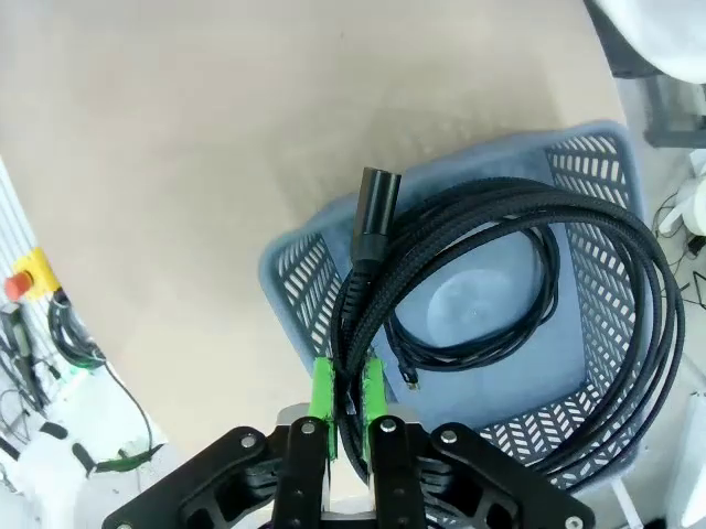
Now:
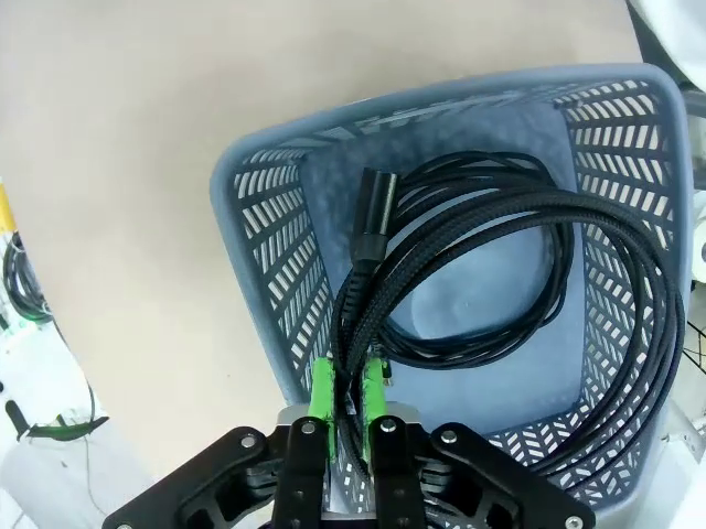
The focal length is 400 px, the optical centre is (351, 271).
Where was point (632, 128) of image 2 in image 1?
[596, 161]
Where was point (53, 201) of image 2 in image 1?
[98, 268]
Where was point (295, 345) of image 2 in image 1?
hidden
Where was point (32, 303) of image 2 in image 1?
[81, 352]
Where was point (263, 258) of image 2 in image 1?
[305, 316]
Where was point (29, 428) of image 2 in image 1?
[95, 465]
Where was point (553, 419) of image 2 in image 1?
[563, 399]
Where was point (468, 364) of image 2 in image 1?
[482, 363]
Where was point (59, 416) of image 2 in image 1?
[120, 449]
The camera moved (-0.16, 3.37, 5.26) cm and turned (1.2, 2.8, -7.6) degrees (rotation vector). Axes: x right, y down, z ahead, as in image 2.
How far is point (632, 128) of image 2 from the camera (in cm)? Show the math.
Match in image 1: (596, 161)
Lens distortion: too large to triangulate
Depth by eye ≈ 17.0 cm
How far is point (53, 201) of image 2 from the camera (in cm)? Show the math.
Match in image 1: (98, 268)
Lens distortion: too large to triangulate
Depth by eye ≈ 29.6 cm
